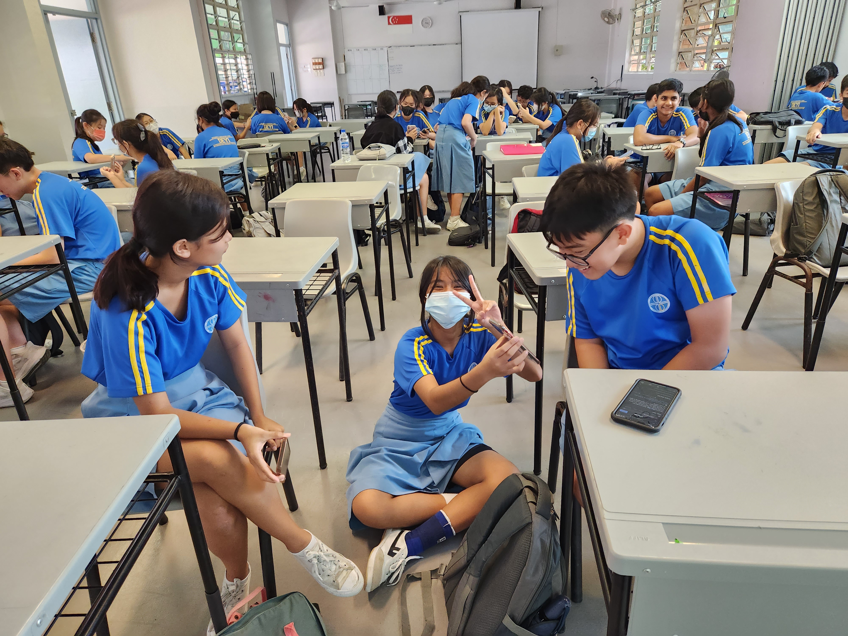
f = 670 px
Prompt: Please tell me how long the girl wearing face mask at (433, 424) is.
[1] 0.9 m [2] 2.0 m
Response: 1

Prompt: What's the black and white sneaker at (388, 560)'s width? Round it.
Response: 0.1 m

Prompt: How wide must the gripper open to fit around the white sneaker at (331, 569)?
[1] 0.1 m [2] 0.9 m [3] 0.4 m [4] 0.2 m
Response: 1

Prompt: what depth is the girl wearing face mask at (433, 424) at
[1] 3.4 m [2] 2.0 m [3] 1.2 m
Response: 2

